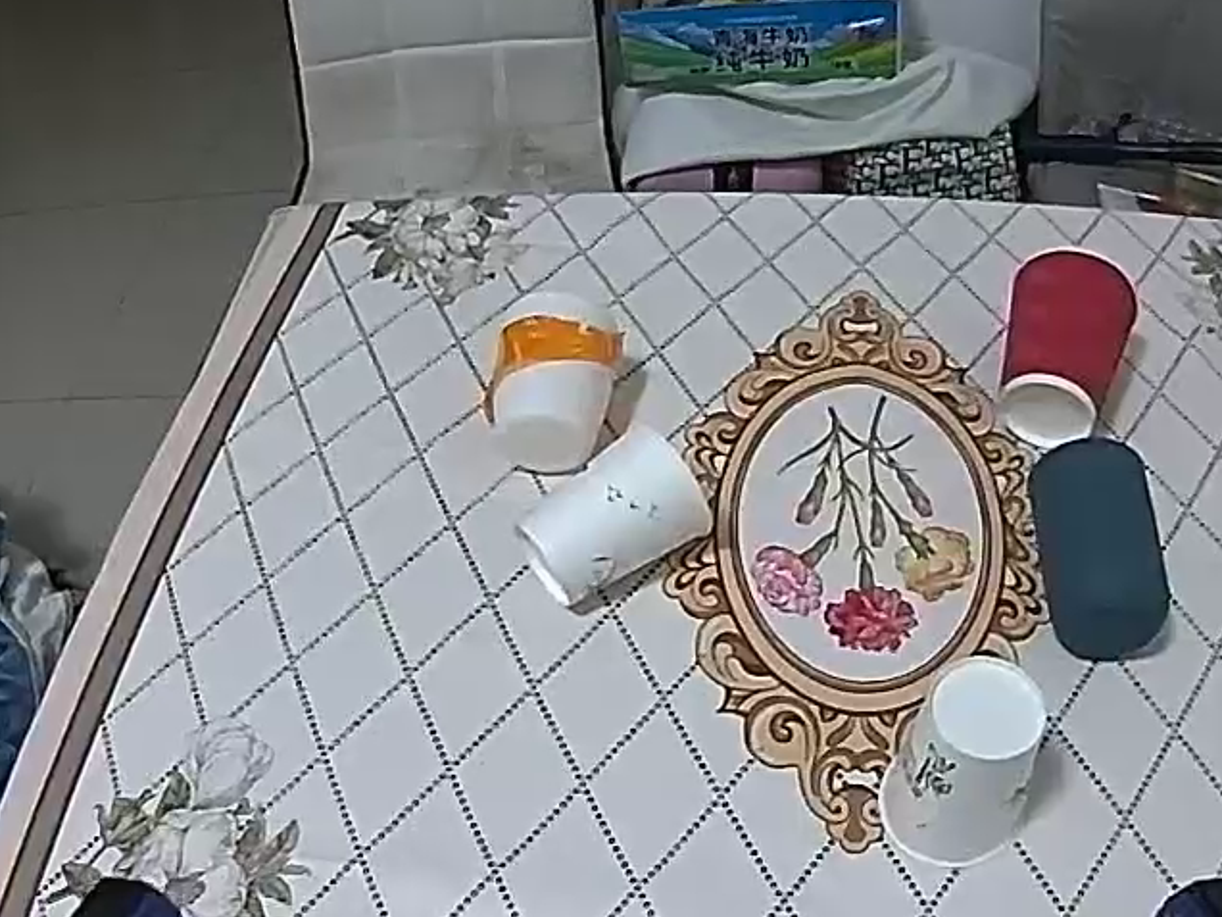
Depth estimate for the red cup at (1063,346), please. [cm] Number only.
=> 69.4
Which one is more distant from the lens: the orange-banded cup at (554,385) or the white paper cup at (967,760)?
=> orange-banded cup
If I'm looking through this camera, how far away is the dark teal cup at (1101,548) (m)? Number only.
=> 0.597
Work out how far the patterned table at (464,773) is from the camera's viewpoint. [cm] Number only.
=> 58.8
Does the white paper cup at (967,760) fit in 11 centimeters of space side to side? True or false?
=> True
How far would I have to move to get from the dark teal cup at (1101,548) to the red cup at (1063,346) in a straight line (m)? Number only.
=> 0.158
